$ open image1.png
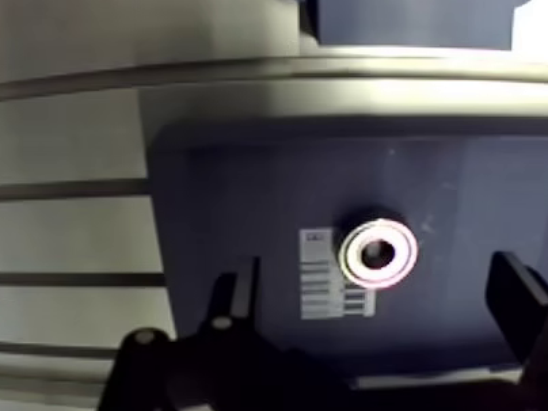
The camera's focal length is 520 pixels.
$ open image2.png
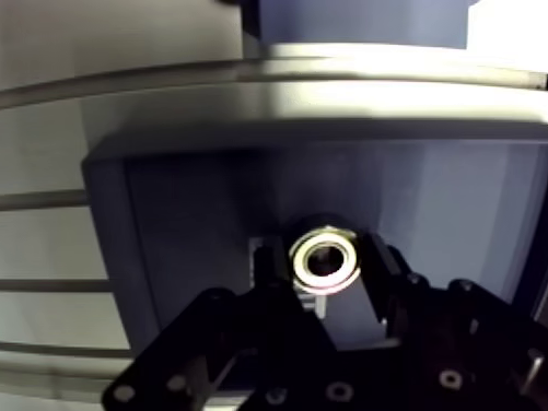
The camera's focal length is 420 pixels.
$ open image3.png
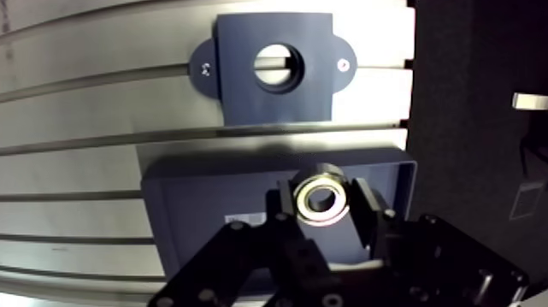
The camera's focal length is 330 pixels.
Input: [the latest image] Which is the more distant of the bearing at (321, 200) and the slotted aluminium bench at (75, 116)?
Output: slotted aluminium bench
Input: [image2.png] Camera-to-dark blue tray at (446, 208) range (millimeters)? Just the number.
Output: 183
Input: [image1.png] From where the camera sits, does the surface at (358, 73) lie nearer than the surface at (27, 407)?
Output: yes
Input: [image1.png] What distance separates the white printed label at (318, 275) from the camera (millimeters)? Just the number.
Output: 240
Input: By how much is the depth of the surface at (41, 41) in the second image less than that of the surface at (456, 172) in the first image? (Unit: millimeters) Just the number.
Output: 77
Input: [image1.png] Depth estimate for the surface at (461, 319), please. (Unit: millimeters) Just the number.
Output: 251
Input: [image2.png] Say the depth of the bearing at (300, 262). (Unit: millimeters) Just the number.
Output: 175
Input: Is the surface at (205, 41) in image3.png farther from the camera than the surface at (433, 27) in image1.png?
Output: yes
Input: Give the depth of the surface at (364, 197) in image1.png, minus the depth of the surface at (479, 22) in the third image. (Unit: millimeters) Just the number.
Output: -913
